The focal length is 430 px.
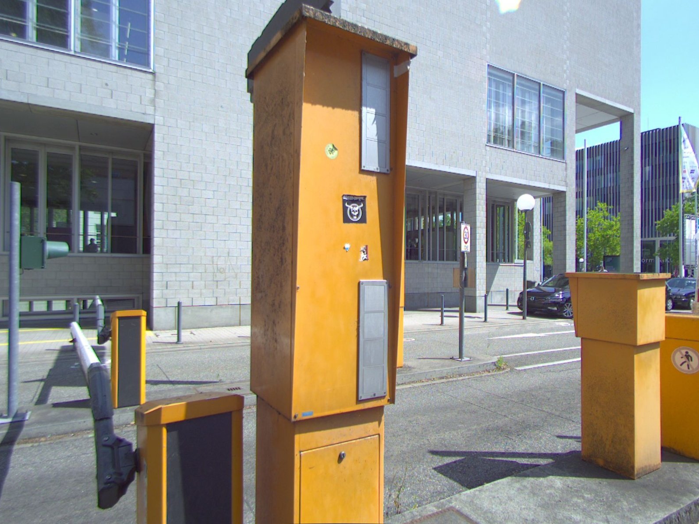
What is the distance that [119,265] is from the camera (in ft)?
39.6

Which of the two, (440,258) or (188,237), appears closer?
(188,237)

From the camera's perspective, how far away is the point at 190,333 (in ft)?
29.9

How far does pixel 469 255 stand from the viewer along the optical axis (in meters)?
15.9

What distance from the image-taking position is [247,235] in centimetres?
149

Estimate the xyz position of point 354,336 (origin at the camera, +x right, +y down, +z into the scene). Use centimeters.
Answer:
(10, 161, 961)

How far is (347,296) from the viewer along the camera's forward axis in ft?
42.5

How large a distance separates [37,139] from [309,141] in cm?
1325

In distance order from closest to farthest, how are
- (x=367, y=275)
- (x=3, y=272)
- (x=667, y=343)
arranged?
(x=667, y=343) < (x=3, y=272) < (x=367, y=275)

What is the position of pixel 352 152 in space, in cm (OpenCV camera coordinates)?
(1, -31, 127)

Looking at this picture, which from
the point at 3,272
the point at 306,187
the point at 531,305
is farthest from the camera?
the point at 531,305

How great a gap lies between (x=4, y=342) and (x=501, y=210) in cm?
1956

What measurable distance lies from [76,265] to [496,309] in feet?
43.8

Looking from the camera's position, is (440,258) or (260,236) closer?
(260,236)

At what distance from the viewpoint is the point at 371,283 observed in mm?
6073

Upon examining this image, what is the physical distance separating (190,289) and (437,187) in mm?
11507

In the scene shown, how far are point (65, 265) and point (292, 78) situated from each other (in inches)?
493

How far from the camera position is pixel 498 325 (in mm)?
11962

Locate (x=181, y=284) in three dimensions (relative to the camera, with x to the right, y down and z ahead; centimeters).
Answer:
(-413, 53, 1049)

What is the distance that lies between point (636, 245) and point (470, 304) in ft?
38.1

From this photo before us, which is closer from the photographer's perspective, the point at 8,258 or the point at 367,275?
the point at 8,258

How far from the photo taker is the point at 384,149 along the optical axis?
52.5 inches

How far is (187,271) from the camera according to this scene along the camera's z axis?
34.6 feet
